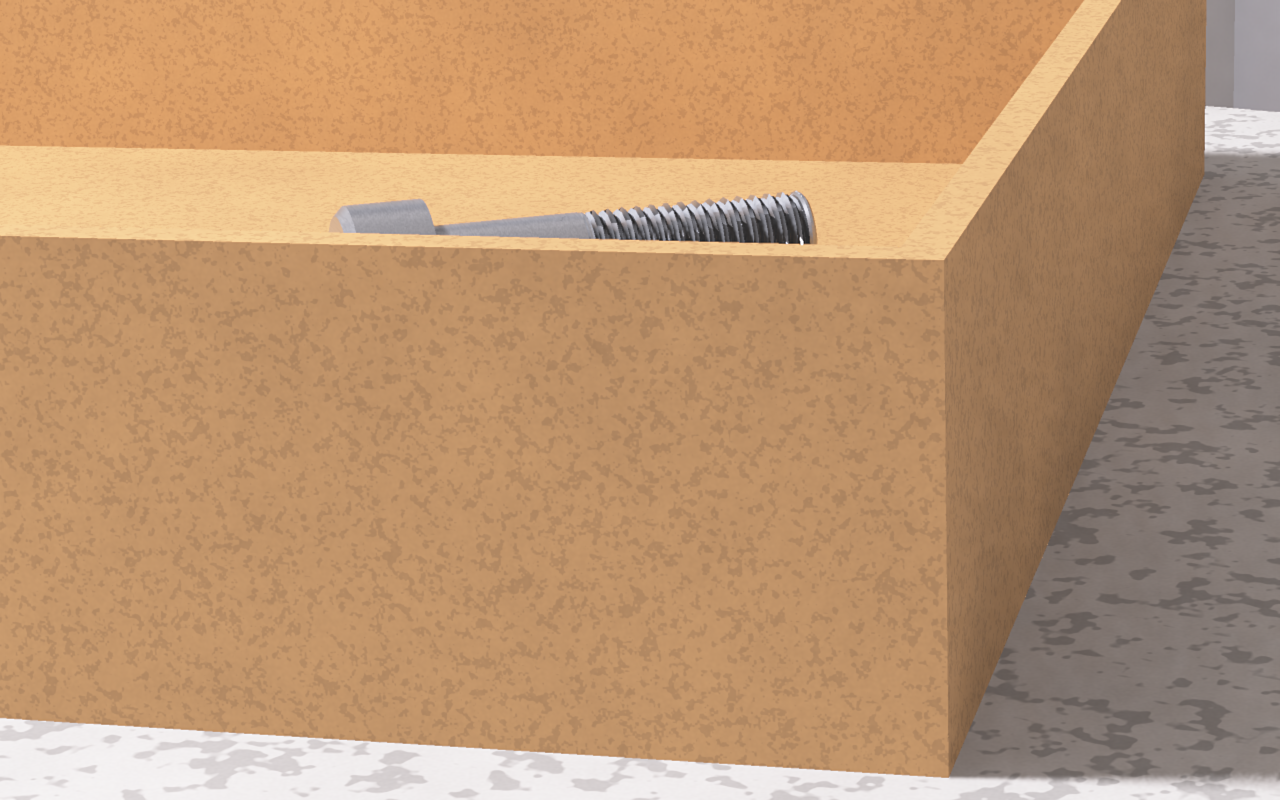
Operator: From where the camera is, is the spot at pixel (1038, 7) the more distant one compared to the spot at pixel (227, 533)?
A) No B) Yes
Robot: B)
Operator: distance from camera to the spot at pixel (683, 135)?
A) 328mm B) 536mm C) 877mm
Robot: C)
Operator: Estimate how far from the lens the spot at pixel (790, 660) is.
A) 483mm B) 169mm C) 286mm D) 100mm
Robot: A)
Operator: what depth is the spot at pixel (30, 656) at
A) 271mm B) 512mm
Robot: B)
Operator: What is the distance between the camera and the spot at pixel (757, 24)?
A) 864mm B) 1637mm
Robot: A)
